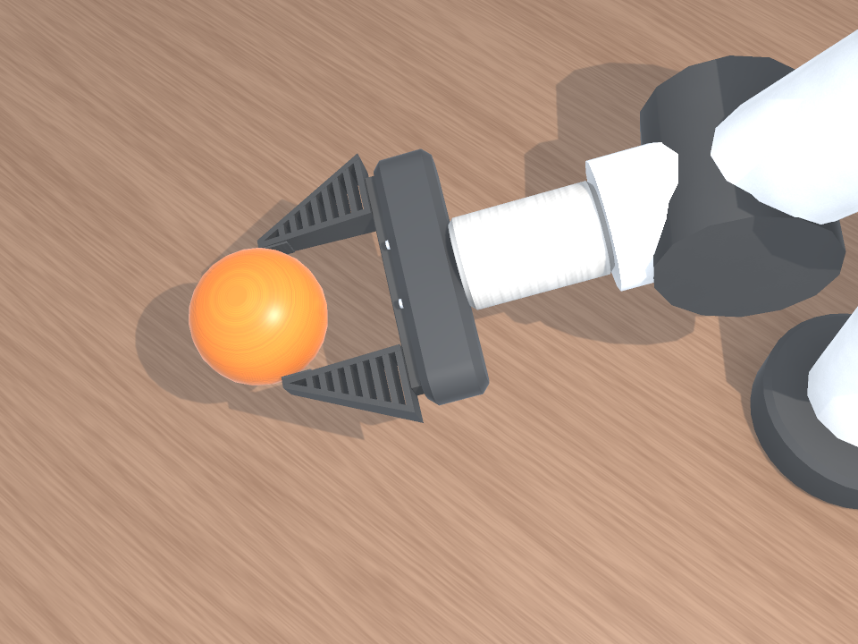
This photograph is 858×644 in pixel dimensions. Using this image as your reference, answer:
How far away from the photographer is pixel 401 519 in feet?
2.030

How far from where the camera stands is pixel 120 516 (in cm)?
61.5

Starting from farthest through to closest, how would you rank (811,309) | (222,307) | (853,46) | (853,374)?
(811,309) > (853,374) > (222,307) > (853,46)

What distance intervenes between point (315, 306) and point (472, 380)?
0.092 m

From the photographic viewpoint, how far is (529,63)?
0.803m

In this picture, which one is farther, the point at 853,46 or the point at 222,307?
the point at 222,307

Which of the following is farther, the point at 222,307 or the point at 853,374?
the point at 853,374

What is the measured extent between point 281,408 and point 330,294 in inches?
3.45

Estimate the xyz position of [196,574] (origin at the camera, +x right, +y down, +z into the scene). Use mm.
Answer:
(-133, 145, 599)

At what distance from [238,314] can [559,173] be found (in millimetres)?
311

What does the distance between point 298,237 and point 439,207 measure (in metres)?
0.080

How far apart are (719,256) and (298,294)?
21.0 cm

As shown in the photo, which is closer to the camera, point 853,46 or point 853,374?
point 853,46

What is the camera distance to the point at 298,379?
543mm

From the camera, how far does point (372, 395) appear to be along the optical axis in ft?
1.768

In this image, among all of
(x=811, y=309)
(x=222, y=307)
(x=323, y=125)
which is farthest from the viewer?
(x=323, y=125)

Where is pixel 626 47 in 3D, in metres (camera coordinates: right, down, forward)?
(0.154, -0.213, 0.814)

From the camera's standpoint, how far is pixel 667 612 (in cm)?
59.6

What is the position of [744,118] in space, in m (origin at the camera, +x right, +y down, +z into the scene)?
(0.146, -0.094, 0.484)

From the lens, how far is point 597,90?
791 mm

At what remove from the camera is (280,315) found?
52.9 centimetres

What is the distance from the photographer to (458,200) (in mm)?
736

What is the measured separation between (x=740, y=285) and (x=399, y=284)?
0.174m
